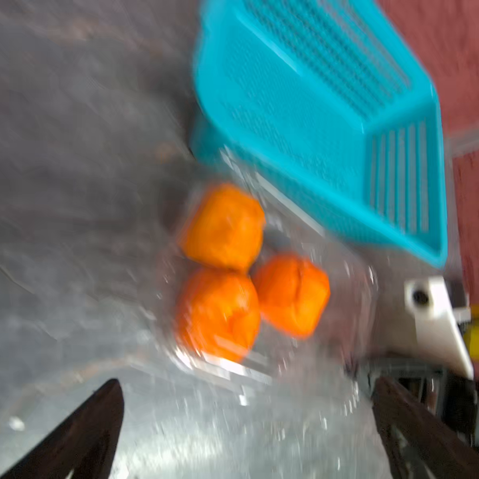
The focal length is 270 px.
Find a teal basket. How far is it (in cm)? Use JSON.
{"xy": [317, 95], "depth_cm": 39.5}
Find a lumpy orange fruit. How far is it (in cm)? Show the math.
Pixel: (221, 240)
Opposite edges: (208, 266), (247, 194)
Apparent size = sqrt((247 - 208)^2 + (266 - 194)^2) = 82 px
Actual size ≈ 6.4 cm
Depth = focal length * actual size / apparent size = 270 * 6.4 / 82 = 21.1 cm
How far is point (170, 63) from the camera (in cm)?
26.7
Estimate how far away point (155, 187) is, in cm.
24.2
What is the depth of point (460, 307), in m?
0.274
